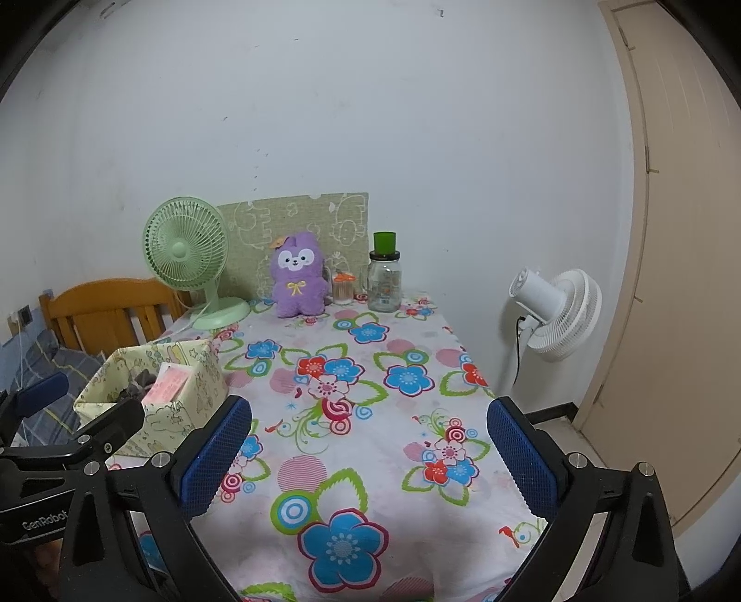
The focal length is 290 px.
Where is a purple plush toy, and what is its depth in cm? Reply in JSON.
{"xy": [297, 264], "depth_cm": 67.5}
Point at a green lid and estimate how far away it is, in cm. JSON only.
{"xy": [384, 241], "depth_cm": 63.6}
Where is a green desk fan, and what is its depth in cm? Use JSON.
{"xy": [184, 239], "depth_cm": 49.5}
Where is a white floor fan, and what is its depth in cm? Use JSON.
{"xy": [562, 308], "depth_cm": 66.4}
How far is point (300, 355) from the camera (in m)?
0.524
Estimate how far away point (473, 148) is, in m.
0.666
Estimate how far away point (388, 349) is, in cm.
54.0
